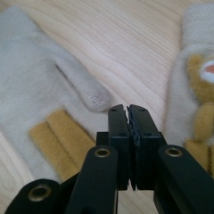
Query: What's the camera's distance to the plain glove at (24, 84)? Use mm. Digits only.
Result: 165
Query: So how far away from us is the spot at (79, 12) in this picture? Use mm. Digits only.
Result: 222
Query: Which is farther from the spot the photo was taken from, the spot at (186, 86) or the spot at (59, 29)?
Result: spot at (59, 29)
